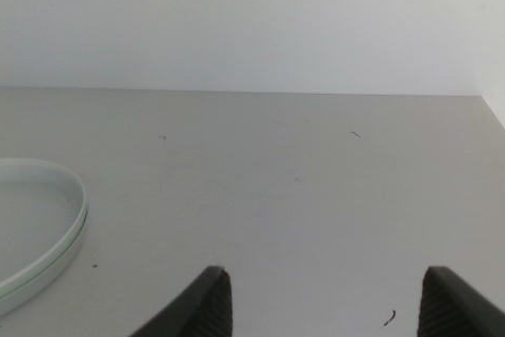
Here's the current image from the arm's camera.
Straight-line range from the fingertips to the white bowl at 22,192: 40 cm.
